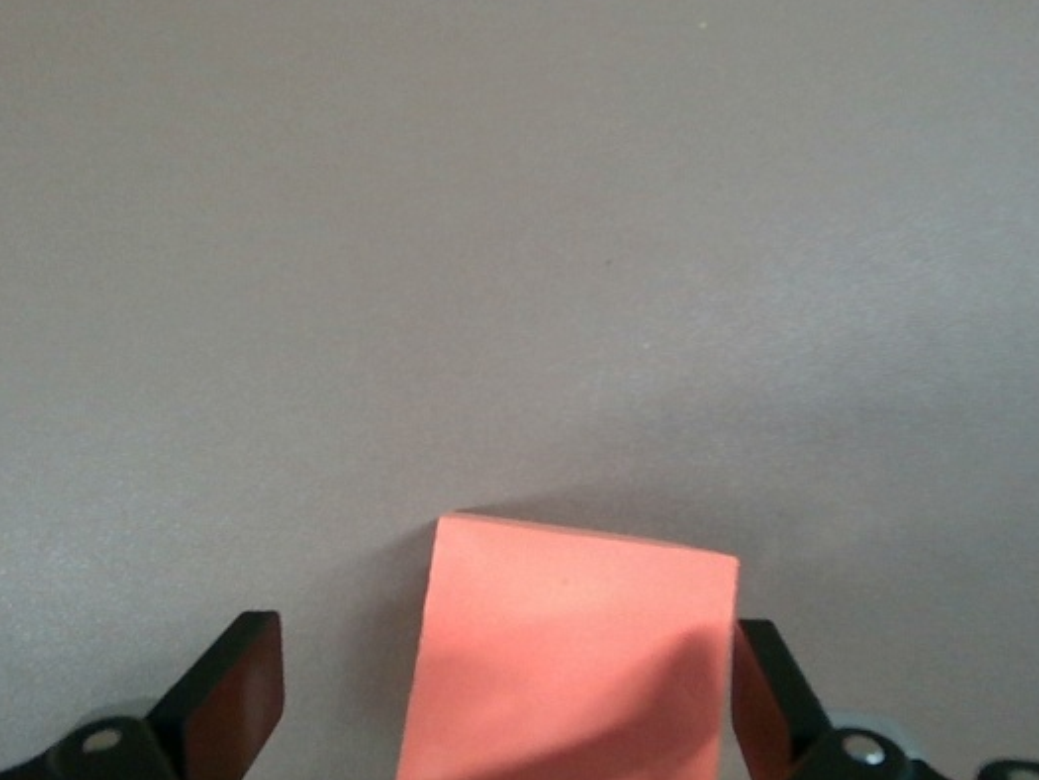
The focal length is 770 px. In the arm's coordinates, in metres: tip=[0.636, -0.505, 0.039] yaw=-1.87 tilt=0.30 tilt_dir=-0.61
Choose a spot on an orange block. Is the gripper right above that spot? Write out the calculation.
Orange block: pixel (574, 650)
Going straight down, the gripper lands at: (508, 656)
Error right in the image ≈ 0.012 m
Error up in the image ≈ 0.004 m
Image right, in the arm's axes = (cos(yaw), sin(yaw)) = (cos(-1.87), sin(-1.87)) = (-0.295, -0.956)
Image up, in the arm's axes = (-sin(yaw), cos(yaw)) = (0.956, -0.295)
Move = error right * image right + error up * image up = 0.012 * (-0.295, -0.956) + 0.004 * (0.956, -0.295) = (0.000, -0.013) m
New position = tip + move = (0.636, -0.505) + (0.000, -0.013) = (0.636, -0.518) m
Length of the move = sqrt(0.000^2 + (-0.013)^2) = 0.013 m
Lined up (within 0.02 m)? 0.013 < 0.02, so yes
